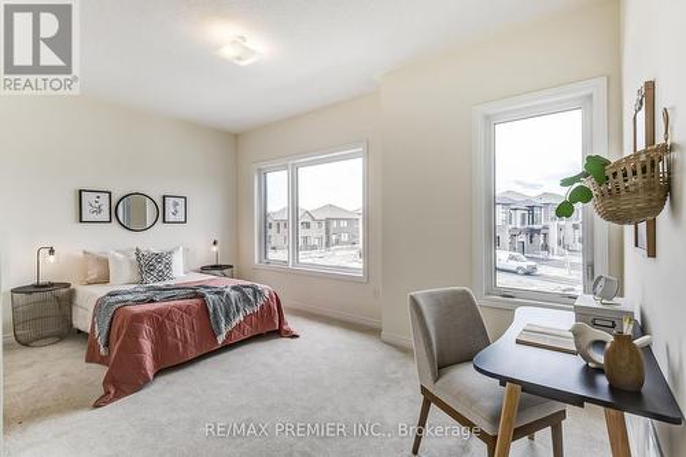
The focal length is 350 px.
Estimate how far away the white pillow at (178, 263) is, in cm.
443.8
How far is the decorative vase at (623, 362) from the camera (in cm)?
101.9
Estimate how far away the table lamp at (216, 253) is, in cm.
537.1
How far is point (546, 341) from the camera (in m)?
1.457
